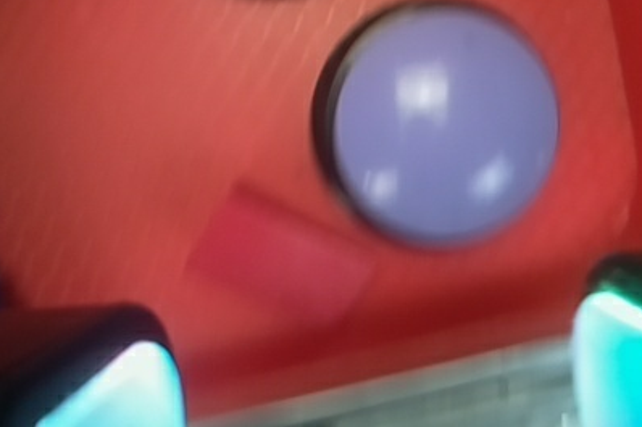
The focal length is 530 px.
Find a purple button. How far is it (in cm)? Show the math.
Pixel: (441, 126)
Edge pixels: (385, 234), (495, 15)
Apparent size = sqrt((495 - 385)**2 + (234 - 15)**2) = 245 px
Physical size ~ 7.7 cm
Distance from the camera = focal length * physical size / apparent size = 530 * 7.7 / 245 = 16.7 cm
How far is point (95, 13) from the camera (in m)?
0.187
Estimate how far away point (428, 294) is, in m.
0.202
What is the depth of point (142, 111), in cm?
19.0
